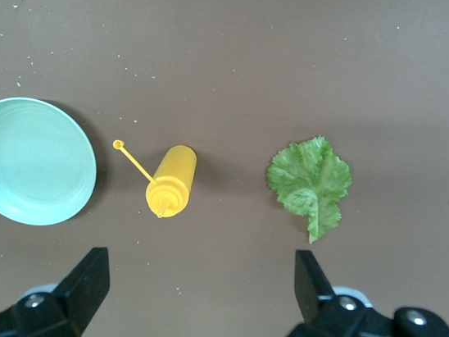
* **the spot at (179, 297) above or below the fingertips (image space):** below
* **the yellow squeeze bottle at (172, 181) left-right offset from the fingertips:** left by 0.046m
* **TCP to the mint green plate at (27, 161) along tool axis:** 0.330m
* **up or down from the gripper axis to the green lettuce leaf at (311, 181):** down
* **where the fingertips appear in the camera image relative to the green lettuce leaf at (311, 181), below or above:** below
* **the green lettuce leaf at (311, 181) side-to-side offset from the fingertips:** right by 0.145m
